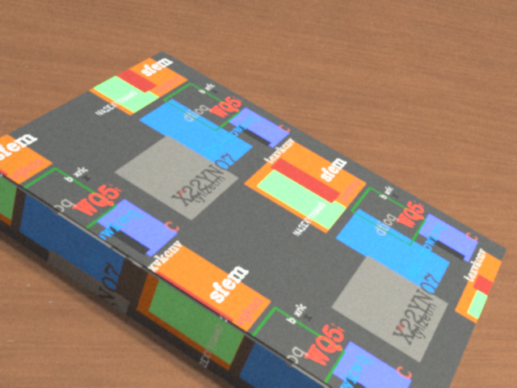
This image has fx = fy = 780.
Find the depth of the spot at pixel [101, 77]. 42.2 cm.
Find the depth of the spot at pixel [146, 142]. 34.3 cm.
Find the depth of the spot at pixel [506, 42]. 65.0 cm.
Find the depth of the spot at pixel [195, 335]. 28.8 cm.
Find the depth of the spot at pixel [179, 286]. 28.3 cm.
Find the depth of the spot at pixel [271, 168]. 35.8 cm.
